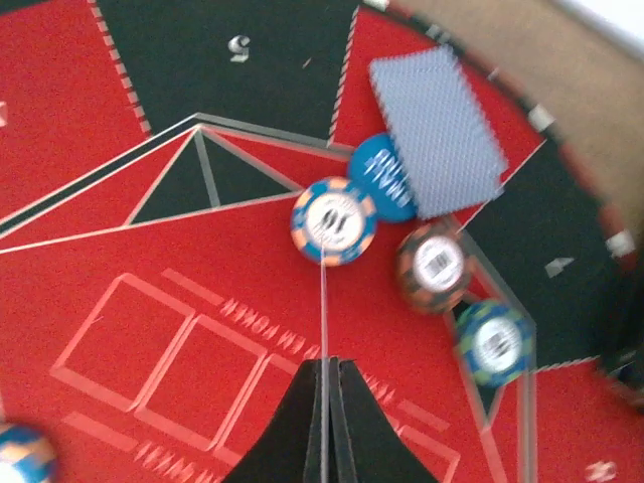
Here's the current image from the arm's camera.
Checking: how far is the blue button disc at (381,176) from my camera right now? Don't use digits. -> Two hundred eight millimetres.
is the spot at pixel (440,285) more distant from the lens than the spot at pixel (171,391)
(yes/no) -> Yes.
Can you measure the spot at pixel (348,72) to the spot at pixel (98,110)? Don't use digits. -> One hundred twenty-nine millimetres.
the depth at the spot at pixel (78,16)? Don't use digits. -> One hundred eighty-four millimetres.
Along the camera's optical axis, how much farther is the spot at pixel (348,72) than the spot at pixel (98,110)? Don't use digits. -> Thirty-nine millimetres.
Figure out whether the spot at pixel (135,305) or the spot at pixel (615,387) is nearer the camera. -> The spot at pixel (135,305).
